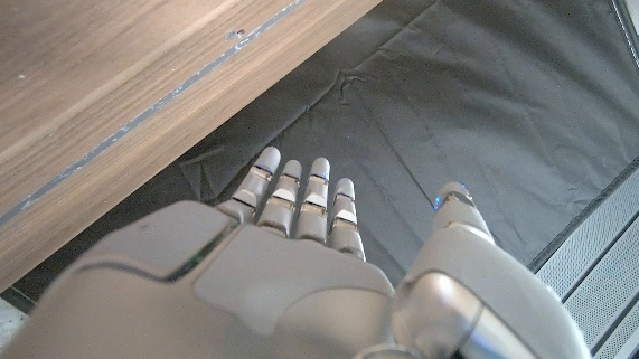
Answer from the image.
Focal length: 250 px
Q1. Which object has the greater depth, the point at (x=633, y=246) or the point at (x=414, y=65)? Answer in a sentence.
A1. Of the pair the point at (x=633, y=246) and the point at (x=414, y=65), the one farther out is the point at (x=633, y=246).

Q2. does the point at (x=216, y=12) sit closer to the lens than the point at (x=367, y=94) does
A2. Yep

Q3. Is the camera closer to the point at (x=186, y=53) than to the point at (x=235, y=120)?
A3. Yep

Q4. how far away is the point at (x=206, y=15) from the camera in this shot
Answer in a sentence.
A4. From where the picture was taken, the point at (x=206, y=15) is about 21 cm away.

